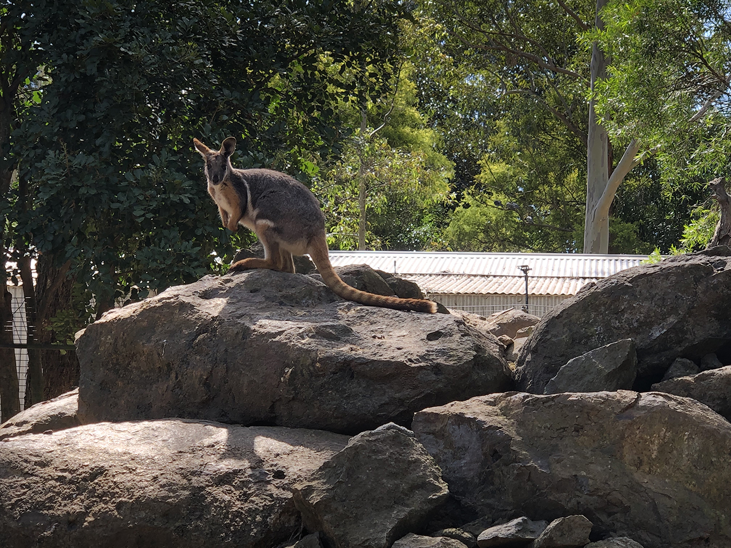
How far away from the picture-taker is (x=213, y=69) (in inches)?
626

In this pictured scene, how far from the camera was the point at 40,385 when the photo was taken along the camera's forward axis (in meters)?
18.6

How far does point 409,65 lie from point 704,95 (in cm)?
2869

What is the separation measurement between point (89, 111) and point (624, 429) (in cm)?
874

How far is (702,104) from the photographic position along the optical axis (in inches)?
874

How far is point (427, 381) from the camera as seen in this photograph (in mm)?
9922

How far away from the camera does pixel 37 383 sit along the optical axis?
1855 centimetres

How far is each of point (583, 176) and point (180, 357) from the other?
157 feet

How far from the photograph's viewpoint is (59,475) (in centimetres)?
871

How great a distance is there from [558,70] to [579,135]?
12.1ft

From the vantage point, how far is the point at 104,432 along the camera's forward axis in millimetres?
9484

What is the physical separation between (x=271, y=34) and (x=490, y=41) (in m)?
27.1

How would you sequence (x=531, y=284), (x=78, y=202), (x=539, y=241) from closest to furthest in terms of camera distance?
(x=78, y=202), (x=531, y=284), (x=539, y=241)

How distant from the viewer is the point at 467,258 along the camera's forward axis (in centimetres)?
3541

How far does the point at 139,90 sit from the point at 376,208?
41.1 m

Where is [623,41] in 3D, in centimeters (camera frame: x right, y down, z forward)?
(357, -322, 2142)

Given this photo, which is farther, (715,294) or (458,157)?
(458,157)

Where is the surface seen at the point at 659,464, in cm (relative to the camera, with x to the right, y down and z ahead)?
(154, 100, 809)

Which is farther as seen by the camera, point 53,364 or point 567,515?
point 53,364

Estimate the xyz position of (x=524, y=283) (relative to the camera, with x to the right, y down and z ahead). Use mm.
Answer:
(3211, 202, 31266)

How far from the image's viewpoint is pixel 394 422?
9.92m

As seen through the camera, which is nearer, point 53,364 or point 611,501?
point 611,501

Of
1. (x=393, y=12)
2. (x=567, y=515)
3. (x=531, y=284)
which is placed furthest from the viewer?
(x=531, y=284)
